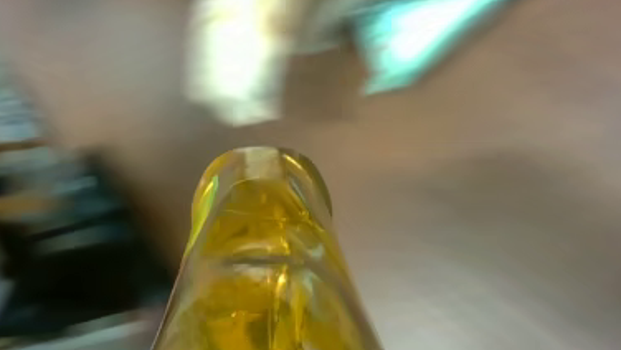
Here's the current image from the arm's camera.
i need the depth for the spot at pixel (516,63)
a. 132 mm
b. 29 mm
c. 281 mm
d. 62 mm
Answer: c.
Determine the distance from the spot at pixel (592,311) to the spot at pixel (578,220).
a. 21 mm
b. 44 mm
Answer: b.
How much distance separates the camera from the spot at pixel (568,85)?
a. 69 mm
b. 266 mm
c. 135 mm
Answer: b.
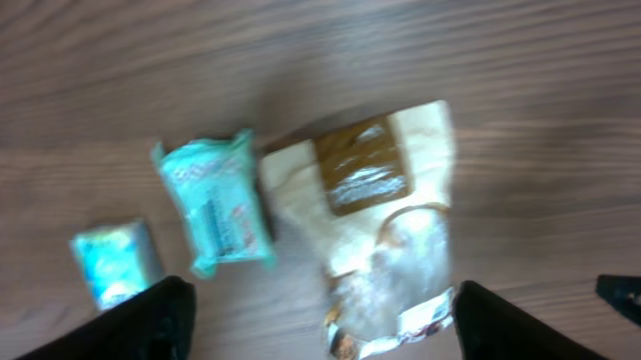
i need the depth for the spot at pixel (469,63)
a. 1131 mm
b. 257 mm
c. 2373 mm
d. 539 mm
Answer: b.
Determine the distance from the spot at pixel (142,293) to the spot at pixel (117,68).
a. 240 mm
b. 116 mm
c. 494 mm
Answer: a.
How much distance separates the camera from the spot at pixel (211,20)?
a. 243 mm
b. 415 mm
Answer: a.
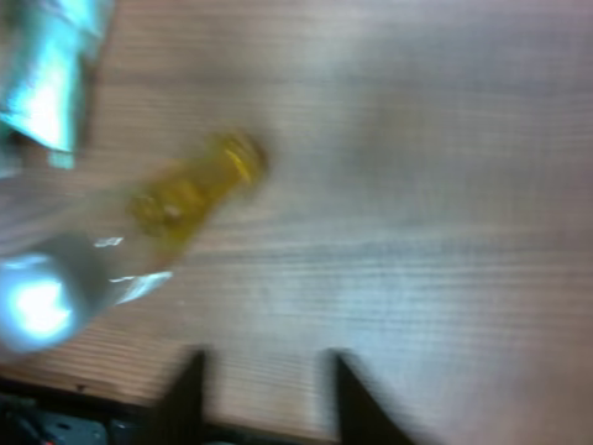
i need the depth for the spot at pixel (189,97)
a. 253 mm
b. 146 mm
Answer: a.
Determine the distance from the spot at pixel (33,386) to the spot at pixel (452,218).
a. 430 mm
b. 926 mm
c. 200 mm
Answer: a.
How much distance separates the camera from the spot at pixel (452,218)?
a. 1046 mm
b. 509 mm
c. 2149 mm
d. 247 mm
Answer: d.
